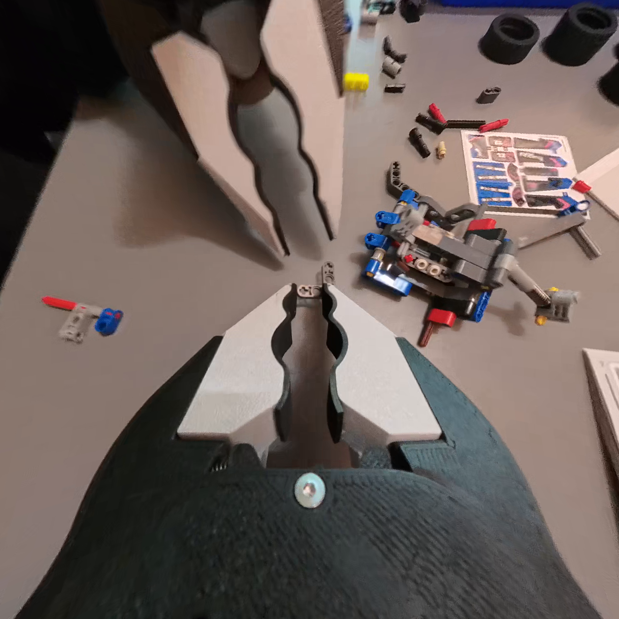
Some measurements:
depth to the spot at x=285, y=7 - 10.4 centimeters
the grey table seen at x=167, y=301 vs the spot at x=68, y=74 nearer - the grey table seen at x=167, y=301
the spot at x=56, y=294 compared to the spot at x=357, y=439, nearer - the spot at x=357, y=439
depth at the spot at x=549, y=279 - 17.4 centimeters
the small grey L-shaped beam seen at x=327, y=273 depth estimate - 16.8 centimeters
